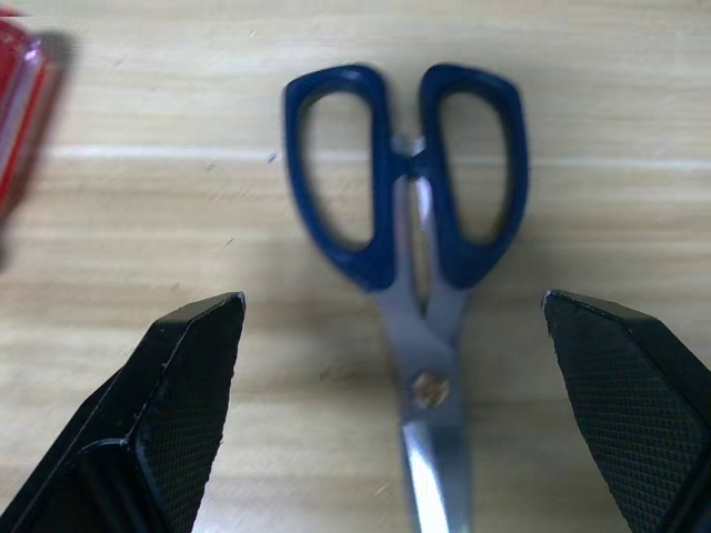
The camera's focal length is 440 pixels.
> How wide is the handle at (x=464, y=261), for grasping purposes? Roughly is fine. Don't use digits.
Four centimetres.
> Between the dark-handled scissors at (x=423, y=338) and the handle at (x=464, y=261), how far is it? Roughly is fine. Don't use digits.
Three centimetres.
